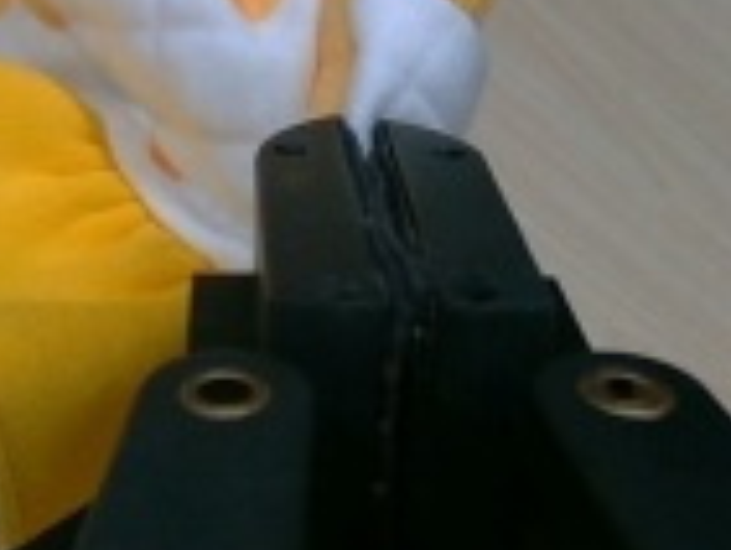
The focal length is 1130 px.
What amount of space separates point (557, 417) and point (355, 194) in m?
0.026

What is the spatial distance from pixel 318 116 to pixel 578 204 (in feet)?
0.770

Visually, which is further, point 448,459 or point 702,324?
point 702,324

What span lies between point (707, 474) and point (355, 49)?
4.7 centimetres

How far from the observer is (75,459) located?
0.097 meters

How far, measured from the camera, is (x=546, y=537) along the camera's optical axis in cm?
7.2

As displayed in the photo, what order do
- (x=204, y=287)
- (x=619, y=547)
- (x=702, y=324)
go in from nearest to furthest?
1. (x=619, y=547)
2. (x=204, y=287)
3. (x=702, y=324)

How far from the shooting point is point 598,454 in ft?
0.219

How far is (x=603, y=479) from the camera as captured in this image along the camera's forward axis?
6.5 centimetres

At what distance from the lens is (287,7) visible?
0.097 m

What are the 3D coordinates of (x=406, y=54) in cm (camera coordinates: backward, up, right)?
(-9.6, 1.9, 0.4)

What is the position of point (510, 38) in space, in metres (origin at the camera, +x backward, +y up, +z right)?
(-0.348, 0.073, 0.045)

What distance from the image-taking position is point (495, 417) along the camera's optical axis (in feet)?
0.253

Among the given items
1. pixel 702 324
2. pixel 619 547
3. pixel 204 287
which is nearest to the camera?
pixel 619 547

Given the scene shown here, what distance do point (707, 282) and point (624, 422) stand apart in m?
0.262

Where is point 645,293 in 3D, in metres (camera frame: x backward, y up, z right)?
(-0.313, -0.004, 0.074)

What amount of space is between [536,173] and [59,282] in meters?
0.235

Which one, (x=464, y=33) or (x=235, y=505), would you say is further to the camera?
(x=464, y=33)

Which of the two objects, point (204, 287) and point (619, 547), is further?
point (204, 287)

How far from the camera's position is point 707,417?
2.74 inches

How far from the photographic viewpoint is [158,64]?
0.101 metres

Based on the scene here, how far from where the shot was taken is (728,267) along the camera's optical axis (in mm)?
324

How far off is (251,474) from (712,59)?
332 mm
